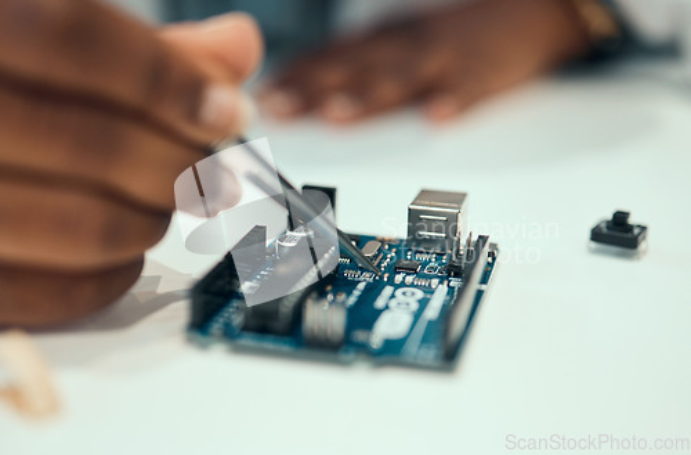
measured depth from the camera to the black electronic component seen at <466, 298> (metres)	0.240
